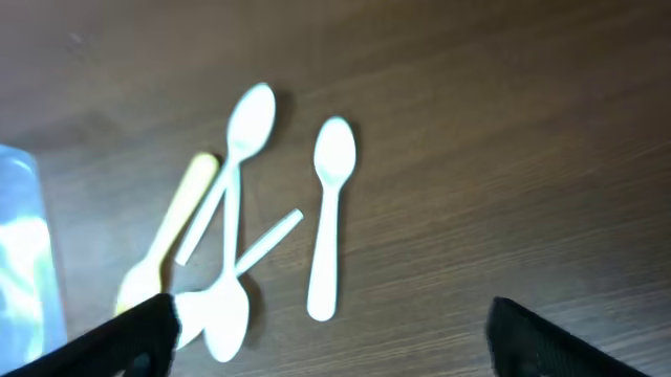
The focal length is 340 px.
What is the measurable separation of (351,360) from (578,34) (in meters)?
0.324

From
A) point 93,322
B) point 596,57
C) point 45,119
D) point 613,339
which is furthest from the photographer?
point 45,119

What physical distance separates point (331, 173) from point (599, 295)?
224 mm

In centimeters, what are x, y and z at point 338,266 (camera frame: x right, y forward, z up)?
(0.5, 27.8, -6.5)

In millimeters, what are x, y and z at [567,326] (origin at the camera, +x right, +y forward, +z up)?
(177, 253, -105)

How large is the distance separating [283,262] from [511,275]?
181 mm

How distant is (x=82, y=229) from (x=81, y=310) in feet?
0.236

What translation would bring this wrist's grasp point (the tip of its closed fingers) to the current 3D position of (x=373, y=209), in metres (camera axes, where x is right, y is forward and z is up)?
(0.034, 0.185, 0.016)

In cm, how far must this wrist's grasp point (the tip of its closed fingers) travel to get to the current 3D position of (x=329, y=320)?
19.4

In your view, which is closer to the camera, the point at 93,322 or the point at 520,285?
the point at 520,285

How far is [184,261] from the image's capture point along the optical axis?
0.294 meters

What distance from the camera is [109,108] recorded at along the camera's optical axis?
1.051ft

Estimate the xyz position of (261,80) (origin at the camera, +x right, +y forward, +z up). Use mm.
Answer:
(-64, 305, 96)

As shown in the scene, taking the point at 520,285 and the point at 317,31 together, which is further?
the point at 317,31

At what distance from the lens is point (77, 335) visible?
29.9 cm

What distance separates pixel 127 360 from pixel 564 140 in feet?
1.020

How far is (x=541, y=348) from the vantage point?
7.1cm

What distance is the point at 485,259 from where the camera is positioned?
0.266 m

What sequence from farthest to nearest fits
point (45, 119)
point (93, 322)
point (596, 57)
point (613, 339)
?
point (45, 119) > point (93, 322) > point (596, 57) > point (613, 339)

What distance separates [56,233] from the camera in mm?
313

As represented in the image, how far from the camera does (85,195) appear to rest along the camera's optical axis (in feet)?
1.028

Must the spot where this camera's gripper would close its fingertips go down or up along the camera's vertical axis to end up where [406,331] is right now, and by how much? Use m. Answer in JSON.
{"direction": "down", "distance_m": 0.079}

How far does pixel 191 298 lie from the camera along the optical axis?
0.284 m

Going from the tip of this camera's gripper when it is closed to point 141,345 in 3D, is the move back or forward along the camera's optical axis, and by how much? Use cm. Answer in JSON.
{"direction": "back", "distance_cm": 1.7}

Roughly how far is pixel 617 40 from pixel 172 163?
1.276 feet

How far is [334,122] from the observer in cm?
28.9

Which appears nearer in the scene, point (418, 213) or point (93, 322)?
point (418, 213)
